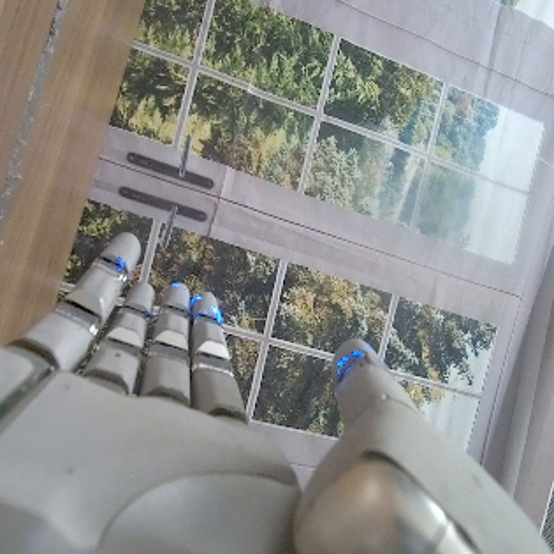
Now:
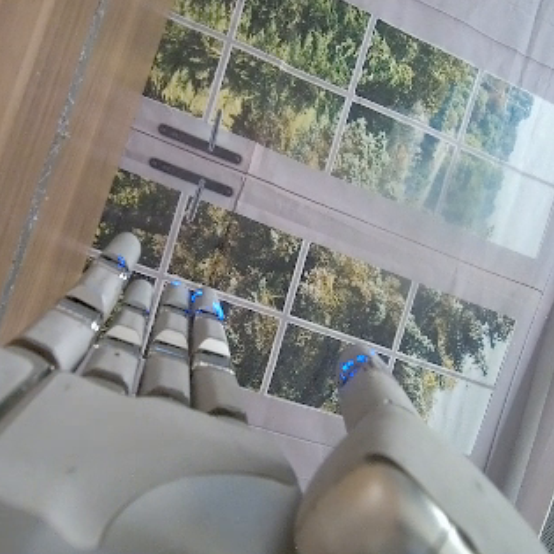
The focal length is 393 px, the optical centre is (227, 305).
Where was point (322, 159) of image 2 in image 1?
[295, 178]
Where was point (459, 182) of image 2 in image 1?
[432, 194]
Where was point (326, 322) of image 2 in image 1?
[308, 342]
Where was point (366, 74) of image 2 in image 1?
[333, 93]
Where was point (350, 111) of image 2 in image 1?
[320, 130]
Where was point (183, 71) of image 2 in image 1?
[150, 99]
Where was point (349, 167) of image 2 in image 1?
[322, 185]
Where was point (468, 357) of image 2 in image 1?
[453, 368]
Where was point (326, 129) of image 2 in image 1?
[296, 149]
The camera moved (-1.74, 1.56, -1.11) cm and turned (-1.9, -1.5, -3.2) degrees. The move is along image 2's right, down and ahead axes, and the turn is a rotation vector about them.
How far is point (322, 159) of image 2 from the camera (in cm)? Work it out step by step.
In image 1: (295, 178)
Lens distortion: small, but non-square pixels can throw off triangulation
Estimated depth ≈ 61.0 cm
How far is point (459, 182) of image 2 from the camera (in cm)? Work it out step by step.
In image 1: (432, 194)
Lens distortion: small, but non-square pixels can throw off triangulation
Estimated depth ≈ 64.8 cm
